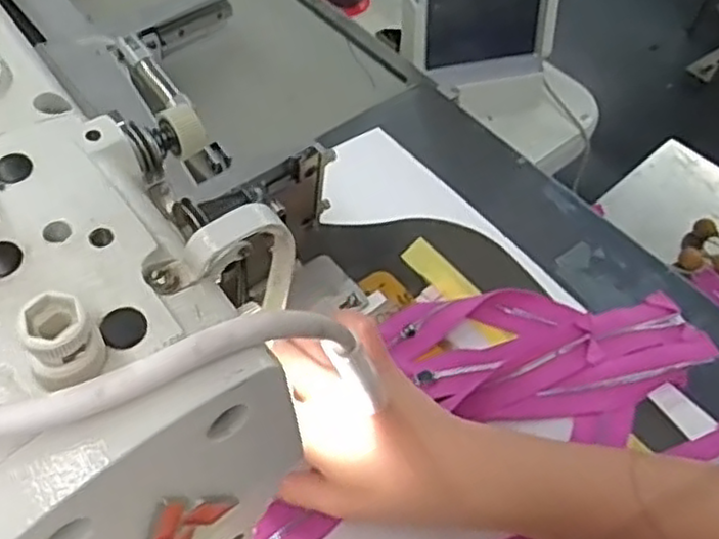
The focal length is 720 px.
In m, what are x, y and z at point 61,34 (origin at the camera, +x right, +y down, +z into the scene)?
(-0.255, -0.202, 0.574)

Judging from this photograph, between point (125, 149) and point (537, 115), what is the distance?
65.9 centimetres

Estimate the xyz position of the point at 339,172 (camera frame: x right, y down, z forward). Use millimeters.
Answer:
(-19, -85, 618)

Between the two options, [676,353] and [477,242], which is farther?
[477,242]

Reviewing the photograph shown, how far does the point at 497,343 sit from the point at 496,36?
401 mm

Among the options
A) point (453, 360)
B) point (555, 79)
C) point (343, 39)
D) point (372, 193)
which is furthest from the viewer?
point (555, 79)

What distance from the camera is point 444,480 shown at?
368 millimetres

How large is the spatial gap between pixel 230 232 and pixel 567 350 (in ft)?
1.105

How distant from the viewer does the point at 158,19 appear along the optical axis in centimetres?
58.2

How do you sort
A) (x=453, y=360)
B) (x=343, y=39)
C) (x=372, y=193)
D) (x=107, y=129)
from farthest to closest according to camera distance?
(x=343, y=39), (x=372, y=193), (x=453, y=360), (x=107, y=129)

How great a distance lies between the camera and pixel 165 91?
475 millimetres

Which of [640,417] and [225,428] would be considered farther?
[640,417]

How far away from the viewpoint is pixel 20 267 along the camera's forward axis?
0.661 ft

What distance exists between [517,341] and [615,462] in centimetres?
13.1

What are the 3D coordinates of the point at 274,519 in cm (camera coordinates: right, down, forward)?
(-4.9, 14.0, 41.7)

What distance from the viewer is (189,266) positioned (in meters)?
0.211

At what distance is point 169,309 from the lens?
200 millimetres

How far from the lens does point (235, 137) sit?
2.229 feet

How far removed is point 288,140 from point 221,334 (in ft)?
1.616

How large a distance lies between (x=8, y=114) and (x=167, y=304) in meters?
0.101

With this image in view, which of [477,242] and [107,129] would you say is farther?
[477,242]

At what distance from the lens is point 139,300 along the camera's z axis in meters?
0.199

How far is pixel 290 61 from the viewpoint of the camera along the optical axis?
2.223 ft
